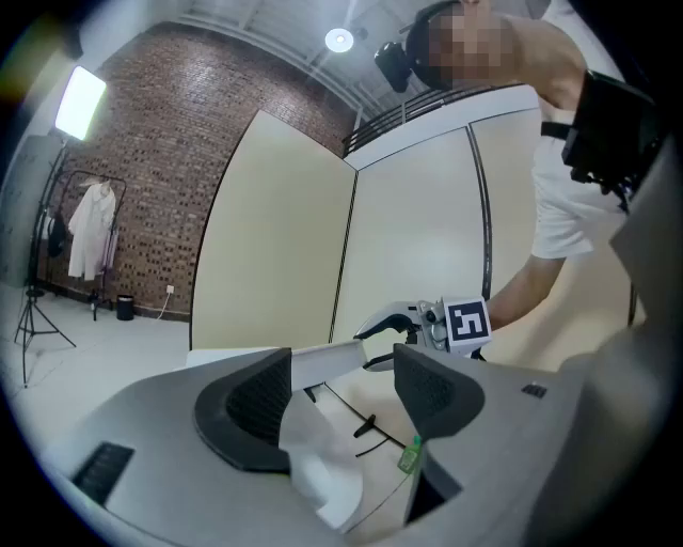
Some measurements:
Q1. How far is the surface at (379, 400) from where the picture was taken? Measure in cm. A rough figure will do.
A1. 73 centimetres

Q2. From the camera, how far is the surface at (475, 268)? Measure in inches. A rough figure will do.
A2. 21 inches

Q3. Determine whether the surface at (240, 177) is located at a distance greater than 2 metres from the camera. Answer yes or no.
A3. No

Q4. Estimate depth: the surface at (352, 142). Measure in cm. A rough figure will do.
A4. 288 centimetres

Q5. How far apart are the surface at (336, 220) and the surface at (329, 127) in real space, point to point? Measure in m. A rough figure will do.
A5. 3.21 metres

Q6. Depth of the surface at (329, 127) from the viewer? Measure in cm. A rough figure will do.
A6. 279 centimetres

